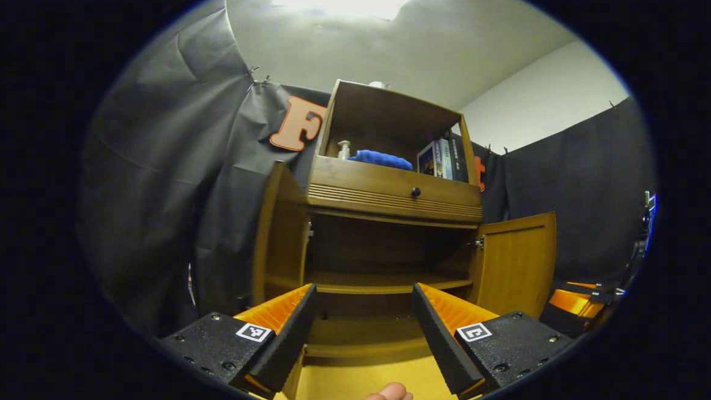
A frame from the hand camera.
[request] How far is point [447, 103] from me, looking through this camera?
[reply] 208.0cm.
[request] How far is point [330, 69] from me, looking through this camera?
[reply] 182.1cm.
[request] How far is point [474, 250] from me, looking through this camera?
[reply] 51.5cm.
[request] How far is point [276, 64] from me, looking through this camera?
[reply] 160.1cm.
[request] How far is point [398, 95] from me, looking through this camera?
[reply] 62.5cm.
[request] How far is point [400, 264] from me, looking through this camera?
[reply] 76.4cm.
